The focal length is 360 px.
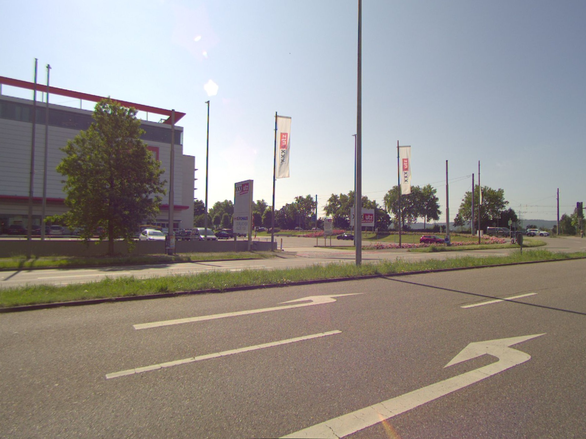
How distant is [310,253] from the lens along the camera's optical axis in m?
26.6

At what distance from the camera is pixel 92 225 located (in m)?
23.7

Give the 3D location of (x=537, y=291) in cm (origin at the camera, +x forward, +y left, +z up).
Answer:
(832, -562, -159)

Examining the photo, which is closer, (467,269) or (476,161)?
(467,269)

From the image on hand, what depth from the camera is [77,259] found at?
18.1 meters

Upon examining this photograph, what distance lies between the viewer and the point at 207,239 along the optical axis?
33775 mm

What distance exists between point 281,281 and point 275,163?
22.4 m

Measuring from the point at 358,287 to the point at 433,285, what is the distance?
1.93m

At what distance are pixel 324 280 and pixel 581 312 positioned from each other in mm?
5225

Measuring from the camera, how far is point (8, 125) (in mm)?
67211

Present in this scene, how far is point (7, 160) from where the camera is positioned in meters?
67.0

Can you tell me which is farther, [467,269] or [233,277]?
[467,269]

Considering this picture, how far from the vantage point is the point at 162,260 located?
65.9ft

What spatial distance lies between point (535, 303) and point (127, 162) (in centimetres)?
2137

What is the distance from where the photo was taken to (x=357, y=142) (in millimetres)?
11372

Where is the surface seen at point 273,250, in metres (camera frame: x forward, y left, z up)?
(28.52, 1.57, -2.34)

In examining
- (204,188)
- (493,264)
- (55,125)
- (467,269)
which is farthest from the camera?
(55,125)

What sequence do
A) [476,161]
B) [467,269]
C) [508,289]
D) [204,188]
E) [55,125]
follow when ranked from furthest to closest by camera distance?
[55,125] > [476,161] > [204,188] > [467,269] > [508,289]

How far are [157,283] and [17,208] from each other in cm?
7792

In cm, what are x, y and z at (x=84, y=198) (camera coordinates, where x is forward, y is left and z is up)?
(2215, 1287, 126)

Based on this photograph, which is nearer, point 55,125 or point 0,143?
point 0,143

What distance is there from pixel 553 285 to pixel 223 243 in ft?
94.1

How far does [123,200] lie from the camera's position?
22651 mm
